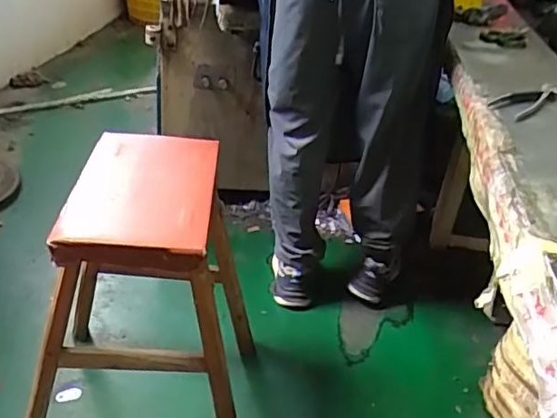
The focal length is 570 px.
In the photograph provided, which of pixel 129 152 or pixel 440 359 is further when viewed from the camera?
pixel 440 359

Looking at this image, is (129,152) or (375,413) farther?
(375,413)

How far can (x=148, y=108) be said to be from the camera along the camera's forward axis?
273.6 cm

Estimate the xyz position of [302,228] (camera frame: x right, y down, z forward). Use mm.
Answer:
(61, 50, 1433)

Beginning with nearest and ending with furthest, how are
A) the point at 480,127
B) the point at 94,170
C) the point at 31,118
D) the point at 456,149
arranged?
the point at 480,127 → the point at 94,170 → the point at 456,149 → the point at 31,118

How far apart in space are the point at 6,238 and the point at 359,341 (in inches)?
40.80

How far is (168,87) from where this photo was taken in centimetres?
182.1

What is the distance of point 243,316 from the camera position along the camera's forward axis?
1.29m

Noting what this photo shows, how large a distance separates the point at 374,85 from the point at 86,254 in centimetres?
75.0

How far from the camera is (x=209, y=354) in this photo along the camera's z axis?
3.352ft

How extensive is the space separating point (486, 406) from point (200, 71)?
3.919 feet

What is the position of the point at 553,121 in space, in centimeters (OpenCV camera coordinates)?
(45.0, -14.2, 93.5)

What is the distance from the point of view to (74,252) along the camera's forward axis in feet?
2.73

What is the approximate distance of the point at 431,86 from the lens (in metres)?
1.47

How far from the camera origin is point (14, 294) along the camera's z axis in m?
1.45

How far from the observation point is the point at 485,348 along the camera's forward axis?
4.970 ft

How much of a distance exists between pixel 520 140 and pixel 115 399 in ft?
3.00

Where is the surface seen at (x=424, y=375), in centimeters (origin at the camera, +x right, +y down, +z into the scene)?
(34.9, 39.9, 137.3)

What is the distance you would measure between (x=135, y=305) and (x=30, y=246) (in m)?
0.40

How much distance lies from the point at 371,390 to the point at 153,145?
0.73 meters

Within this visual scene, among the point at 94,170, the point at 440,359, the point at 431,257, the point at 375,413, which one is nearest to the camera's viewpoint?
the point at 94,170

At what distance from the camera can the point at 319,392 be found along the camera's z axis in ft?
4.22

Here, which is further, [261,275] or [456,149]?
[456,149]
